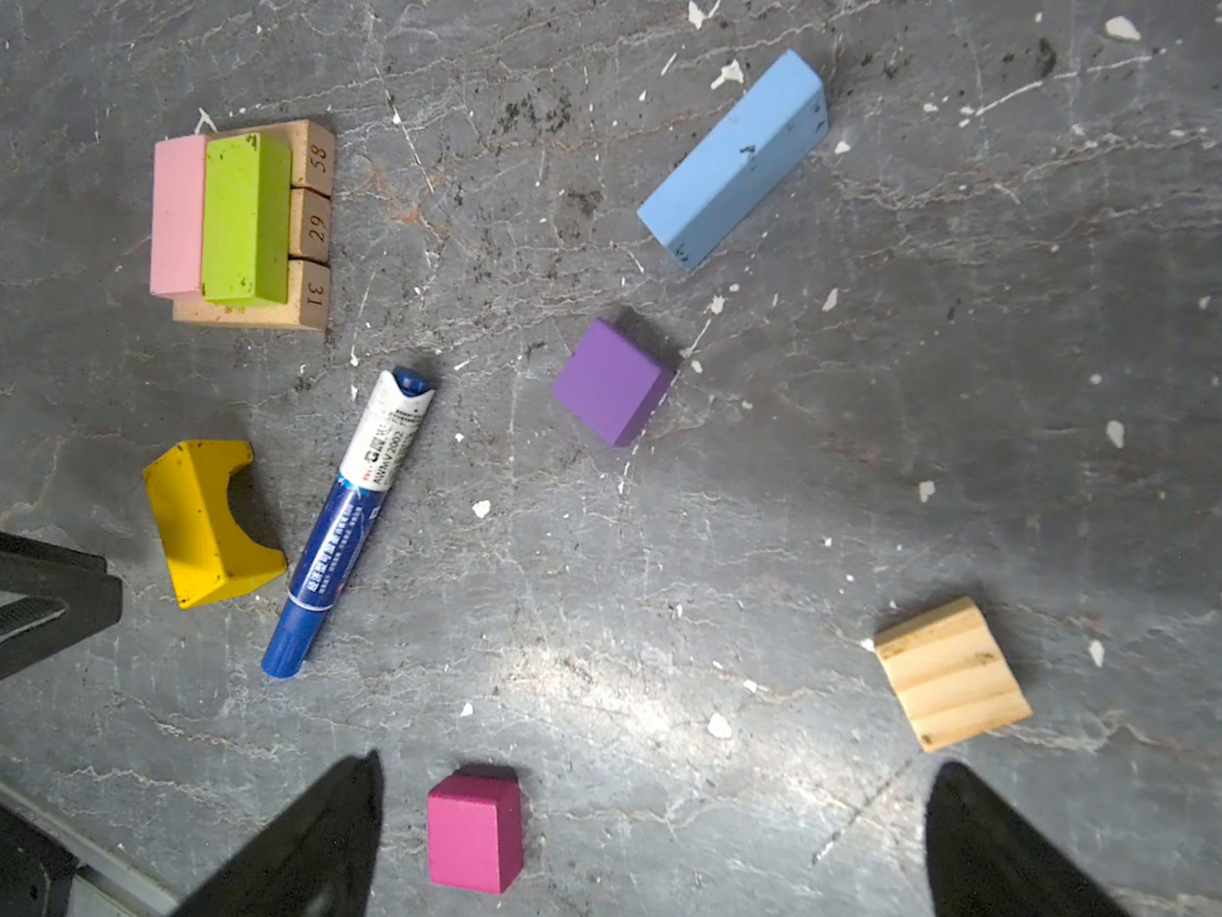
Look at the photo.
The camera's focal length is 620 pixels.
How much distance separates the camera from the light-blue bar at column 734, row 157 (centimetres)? 17.8 cm
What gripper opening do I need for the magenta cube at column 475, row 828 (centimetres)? 3.4 cm
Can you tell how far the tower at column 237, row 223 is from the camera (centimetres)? 24.1 cm
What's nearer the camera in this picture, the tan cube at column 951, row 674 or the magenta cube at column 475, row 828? The tan cube
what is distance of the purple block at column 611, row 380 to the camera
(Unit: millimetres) 203 mm
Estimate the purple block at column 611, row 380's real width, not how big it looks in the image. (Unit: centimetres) 3.3 cm
